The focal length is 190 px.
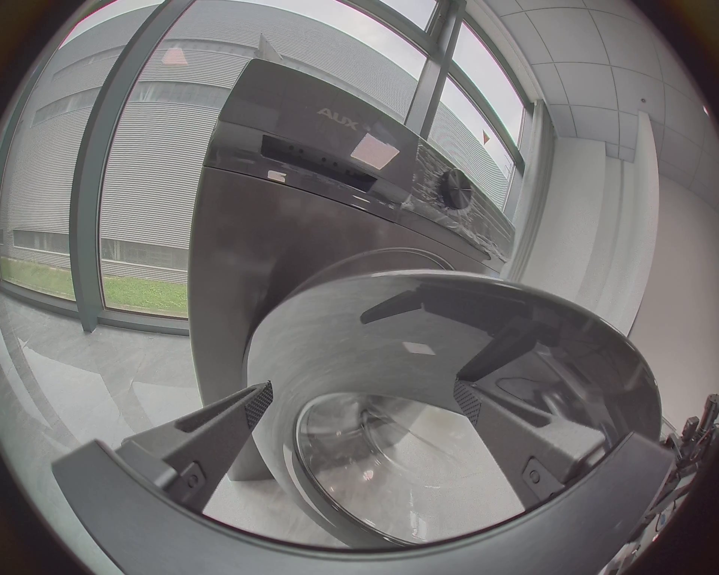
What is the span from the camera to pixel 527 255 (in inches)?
68.90

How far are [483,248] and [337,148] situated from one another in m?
0.310

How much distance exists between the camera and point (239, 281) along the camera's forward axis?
0.593 ft

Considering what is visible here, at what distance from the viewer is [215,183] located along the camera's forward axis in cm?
13.5

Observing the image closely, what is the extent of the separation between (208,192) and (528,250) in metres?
2.592

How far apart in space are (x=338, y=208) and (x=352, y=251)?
0.052 m

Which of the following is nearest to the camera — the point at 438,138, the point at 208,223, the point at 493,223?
the point at 208,223

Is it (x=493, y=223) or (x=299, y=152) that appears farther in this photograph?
(x=493, y=223)

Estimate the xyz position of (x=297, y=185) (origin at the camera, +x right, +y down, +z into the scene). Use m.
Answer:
(-0.058, -0.095, 0.166)

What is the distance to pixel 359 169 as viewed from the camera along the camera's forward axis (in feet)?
0.579

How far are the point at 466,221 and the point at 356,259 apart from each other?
0.192 m

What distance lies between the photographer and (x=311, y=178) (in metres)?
0.168

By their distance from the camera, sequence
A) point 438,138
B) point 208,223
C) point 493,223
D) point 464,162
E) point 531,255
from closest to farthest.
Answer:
point 208,223 → point 493,223 → point 438,138 → point 464,162 → point 531,255

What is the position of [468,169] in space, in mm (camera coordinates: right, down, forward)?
(830, -884, 1204)

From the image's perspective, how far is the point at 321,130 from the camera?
0.486 feet

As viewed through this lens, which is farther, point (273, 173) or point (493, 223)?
point (493, 223)

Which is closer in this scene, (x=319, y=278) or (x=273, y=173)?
(x=273, y=173)

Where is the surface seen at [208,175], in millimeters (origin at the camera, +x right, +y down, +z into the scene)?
(-131, -98, 129)

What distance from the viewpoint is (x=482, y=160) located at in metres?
1.238

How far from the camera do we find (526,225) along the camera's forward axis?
4.951 feet

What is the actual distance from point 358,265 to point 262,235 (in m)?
0.114

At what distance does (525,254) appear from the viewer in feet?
5.637

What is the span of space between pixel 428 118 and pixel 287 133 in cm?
111.2
